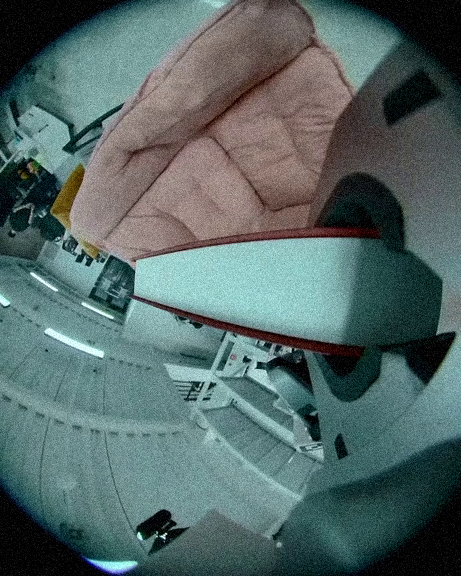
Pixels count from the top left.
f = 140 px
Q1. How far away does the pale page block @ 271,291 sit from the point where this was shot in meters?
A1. ~0.078 meters

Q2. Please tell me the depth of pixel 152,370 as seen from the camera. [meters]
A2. ~2.899 meters

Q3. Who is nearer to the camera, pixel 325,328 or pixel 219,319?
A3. Pixel 325,328

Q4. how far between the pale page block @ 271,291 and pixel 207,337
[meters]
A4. ~5.393 meters

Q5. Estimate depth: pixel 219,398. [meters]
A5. ~1.477 meters

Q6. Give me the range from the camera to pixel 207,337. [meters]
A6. ~5.015 meters

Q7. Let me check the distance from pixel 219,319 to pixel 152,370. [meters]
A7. ~4.083 meters

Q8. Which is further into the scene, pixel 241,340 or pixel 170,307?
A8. Pixel 241,340

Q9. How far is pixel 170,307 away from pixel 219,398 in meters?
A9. ~1.968 meters

